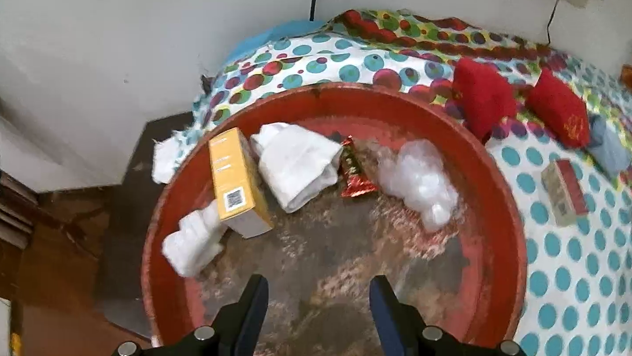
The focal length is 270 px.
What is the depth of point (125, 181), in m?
0.518
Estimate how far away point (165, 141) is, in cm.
52.6
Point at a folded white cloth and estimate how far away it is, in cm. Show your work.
Pixel: (296, 164)
Opposite edges: (274, 123), (321, 190)
Apparent span = sqrt((321 - 274)^2 + (190 - 123)^2) = 82 px
Real span ≈ 7.3 cm
Depth = focal length * real span / apparent span = 270 * 7.3 / 82 = 24.0 cm
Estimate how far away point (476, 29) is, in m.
0.289
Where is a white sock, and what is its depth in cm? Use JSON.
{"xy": [192, 241], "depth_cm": 20.6}
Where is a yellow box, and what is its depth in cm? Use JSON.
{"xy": [234, 181], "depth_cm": 20.8}
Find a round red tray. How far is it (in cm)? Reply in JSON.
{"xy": [493, 186], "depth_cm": 18.7}
